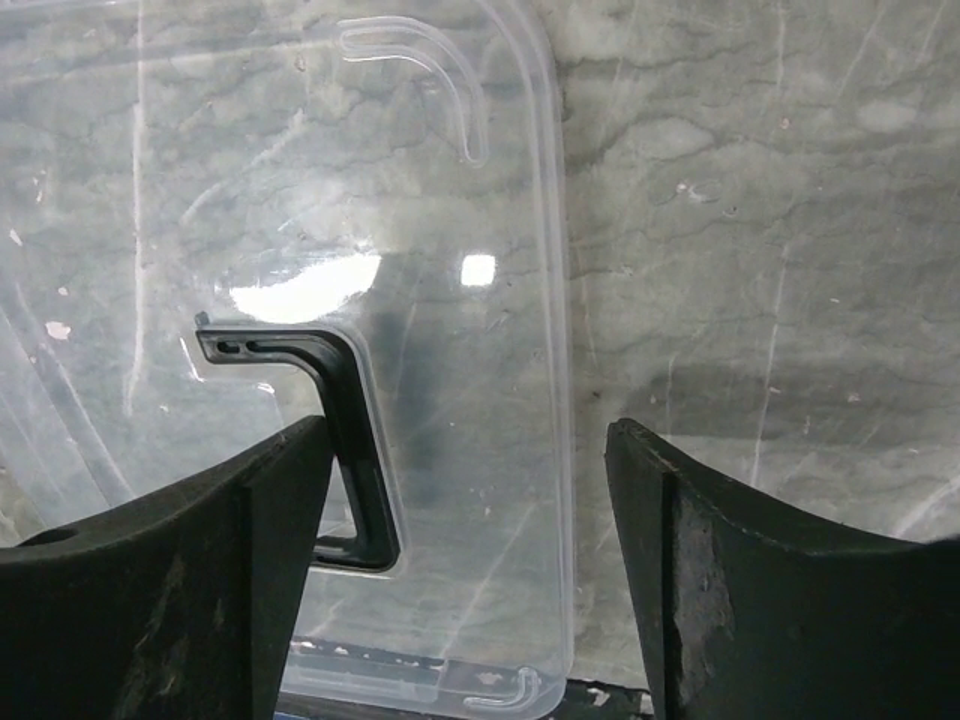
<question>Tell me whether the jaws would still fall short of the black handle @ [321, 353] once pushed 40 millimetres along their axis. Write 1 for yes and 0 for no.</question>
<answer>0</answer>
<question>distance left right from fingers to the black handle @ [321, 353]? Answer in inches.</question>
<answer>left by 1.6</answer>
